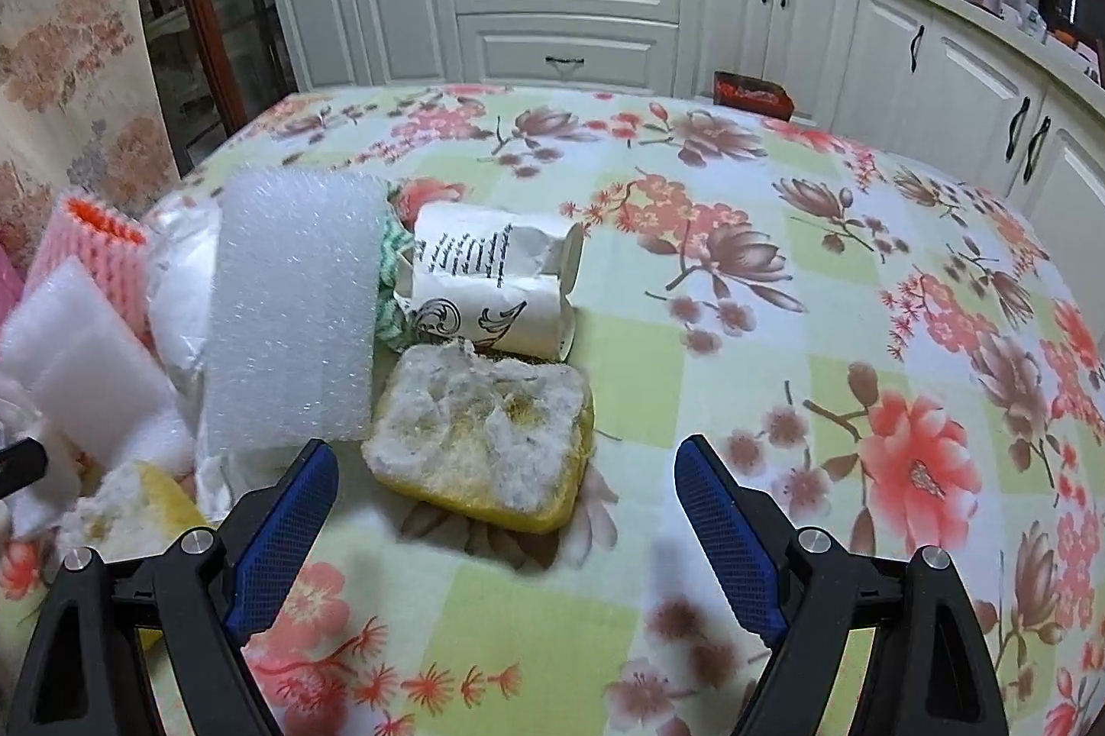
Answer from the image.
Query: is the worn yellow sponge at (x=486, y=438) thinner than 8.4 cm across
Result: yep
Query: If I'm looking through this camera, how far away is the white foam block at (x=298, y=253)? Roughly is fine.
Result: 13 cm
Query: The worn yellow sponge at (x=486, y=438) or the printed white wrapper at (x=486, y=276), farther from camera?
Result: the printed white wrapper
